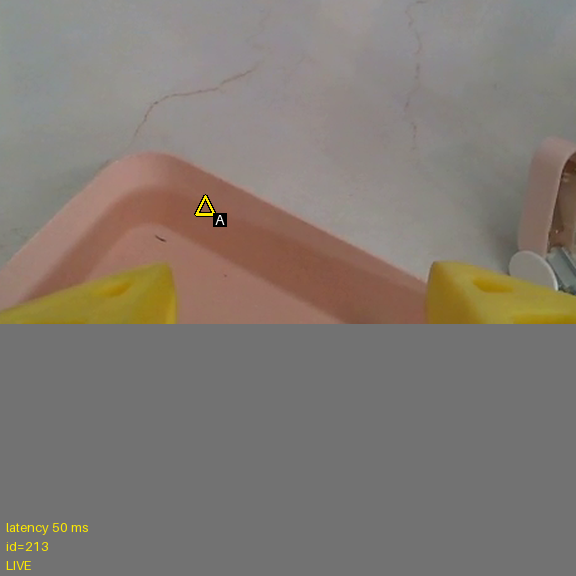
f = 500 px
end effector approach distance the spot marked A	3.8 in
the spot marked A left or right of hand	Left
